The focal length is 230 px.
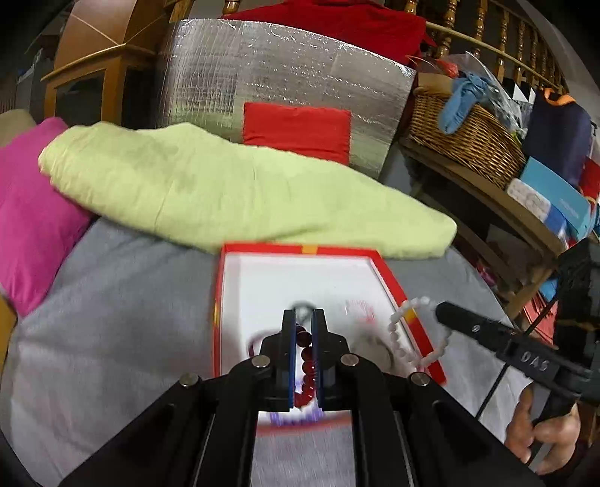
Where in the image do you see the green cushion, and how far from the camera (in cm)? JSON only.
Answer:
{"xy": [233, 191], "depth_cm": 35.2}

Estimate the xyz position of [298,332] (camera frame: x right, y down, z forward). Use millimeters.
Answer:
(-1, 42, 123)

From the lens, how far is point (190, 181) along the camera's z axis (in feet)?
1.082

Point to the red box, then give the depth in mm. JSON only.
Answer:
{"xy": [219, 300], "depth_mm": 271}

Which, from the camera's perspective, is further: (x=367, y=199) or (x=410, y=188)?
(x=410, y=188)

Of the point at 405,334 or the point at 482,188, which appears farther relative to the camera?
the point at 482,188

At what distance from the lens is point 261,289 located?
314 mm

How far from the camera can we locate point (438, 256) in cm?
51.8

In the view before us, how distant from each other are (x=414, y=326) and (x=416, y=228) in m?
0.242

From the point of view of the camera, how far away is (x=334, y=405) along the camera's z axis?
6.6 centimetres

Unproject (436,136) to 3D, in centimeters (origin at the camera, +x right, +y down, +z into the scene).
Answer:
(45.4, -40.2, 59.1)

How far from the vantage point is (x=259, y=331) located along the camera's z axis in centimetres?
26.1

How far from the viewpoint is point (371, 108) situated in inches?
30.18

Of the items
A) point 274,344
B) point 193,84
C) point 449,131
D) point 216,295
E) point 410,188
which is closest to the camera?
point 274,344

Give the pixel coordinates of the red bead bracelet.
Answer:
(306,365)

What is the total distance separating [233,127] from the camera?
2.527ft

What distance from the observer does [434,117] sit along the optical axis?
573 mm

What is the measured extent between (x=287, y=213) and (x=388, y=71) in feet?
2.670

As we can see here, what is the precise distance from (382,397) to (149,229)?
14.18 inches

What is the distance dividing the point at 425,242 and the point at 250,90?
31.03 inches
